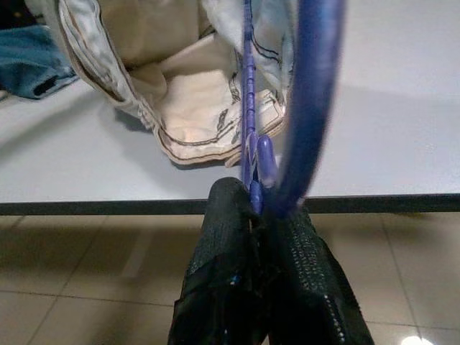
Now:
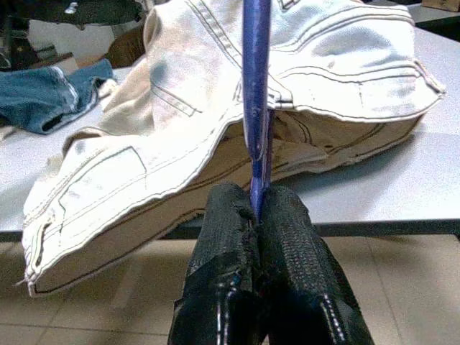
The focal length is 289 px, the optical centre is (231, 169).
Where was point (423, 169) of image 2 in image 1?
out of view
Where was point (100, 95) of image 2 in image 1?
hidden
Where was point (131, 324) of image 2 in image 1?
[141, 294]
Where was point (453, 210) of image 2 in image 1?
out of view
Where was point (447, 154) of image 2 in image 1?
out of view
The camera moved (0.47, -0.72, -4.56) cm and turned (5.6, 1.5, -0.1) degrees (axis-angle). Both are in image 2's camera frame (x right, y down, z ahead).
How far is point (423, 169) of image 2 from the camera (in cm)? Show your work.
In image 1: out of view, so can't triangulate
Estimated depth ~ 26.2 cm
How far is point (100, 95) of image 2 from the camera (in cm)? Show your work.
In image 1: hidden, so can't triangulate
Estimated depth ~ 66.0 cm
